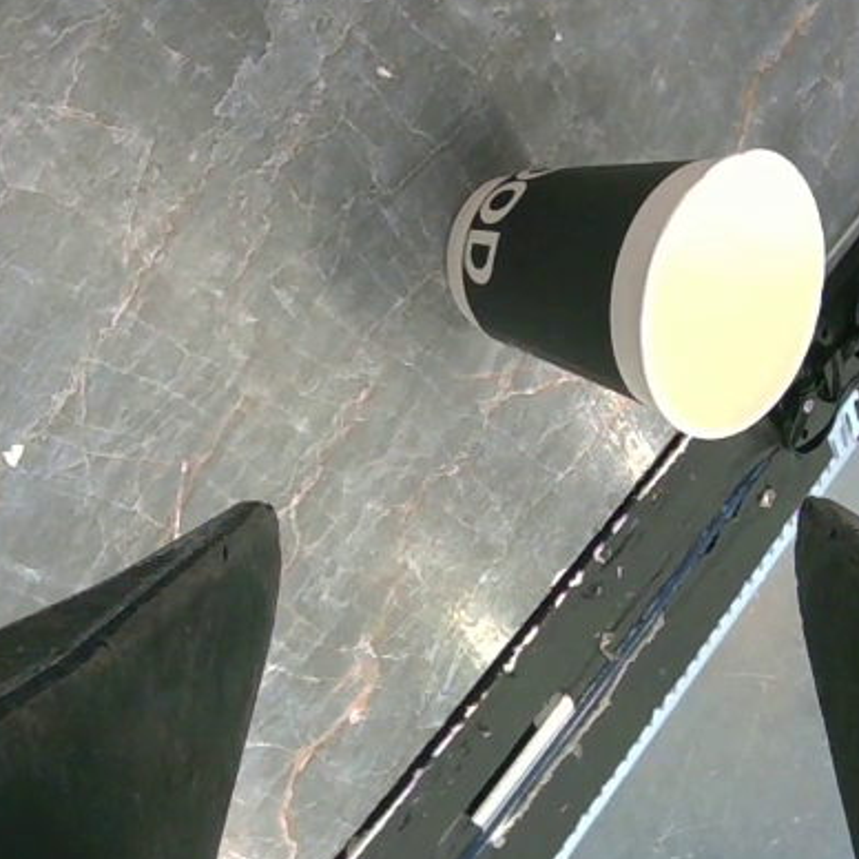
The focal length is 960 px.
Prompt: I'm curious how long the matt dark paper cup near (636, 268) is. [m] Digits only.
Response: 0.123

Prompt: I'd like the distance from the camera to the matt dark paper cup near (636, 268). [m] Digits only.
Response: 0.265

